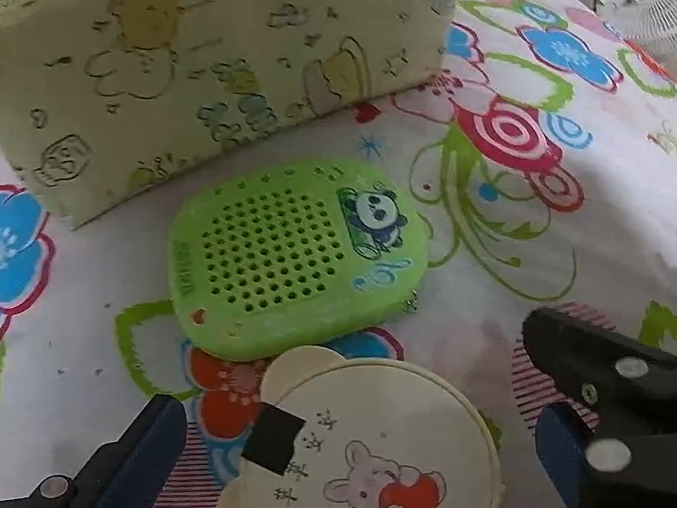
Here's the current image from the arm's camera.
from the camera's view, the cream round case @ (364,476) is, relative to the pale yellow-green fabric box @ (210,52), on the right.
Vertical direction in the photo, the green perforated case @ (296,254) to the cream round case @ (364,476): down.
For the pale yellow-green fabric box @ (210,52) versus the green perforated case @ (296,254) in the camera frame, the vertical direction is up.
